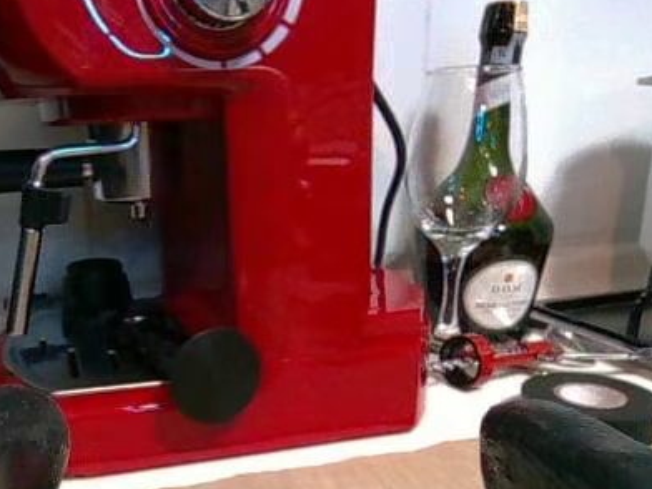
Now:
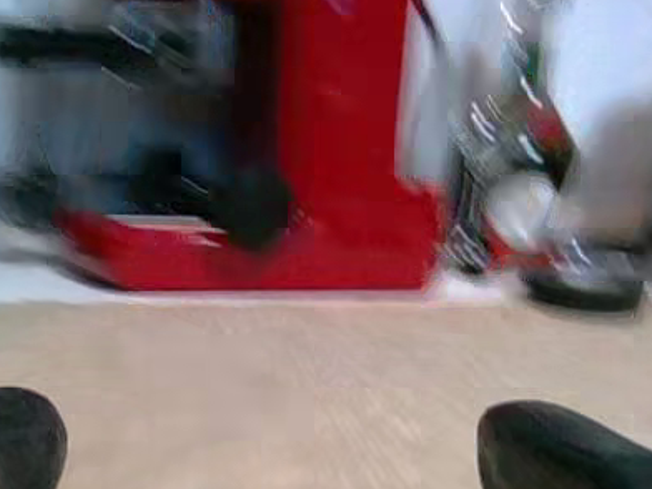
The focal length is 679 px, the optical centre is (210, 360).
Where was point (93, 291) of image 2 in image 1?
hidden
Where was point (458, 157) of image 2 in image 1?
[429, 245]
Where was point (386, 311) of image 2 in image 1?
[377, 468]
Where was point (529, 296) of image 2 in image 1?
hidden
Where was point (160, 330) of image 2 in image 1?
out of view
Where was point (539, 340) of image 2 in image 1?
out of view
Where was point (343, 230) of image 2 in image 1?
[318, 375]
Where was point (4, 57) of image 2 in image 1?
out of view
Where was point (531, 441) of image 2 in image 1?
on the gripper
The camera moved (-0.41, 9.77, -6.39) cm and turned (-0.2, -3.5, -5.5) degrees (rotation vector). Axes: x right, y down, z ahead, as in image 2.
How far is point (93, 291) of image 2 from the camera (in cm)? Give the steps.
Match in image 1: hidden, so can't triangulate
Depth by eye ≈ 43.3 cm
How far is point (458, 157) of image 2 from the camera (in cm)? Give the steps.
Match in image 1: (429, 245)
Lens distortion: small
With the camera's turn undone = (429, 245) rotated by (0.2, 3.5, 5.5) degrees = (486, 264)
Shift in y = 264 − 157 = 107 px
Pixels from centre = 264 − 360 = -96 px
Depth = (focal length × move down − pixels from centre × move ahead) / shift = (679 × 9.77 − (-96) × (-6.39)) / 107 = (6633.83 − 613.44) / 107 = 6020.39 / 107 = 56.3 cm
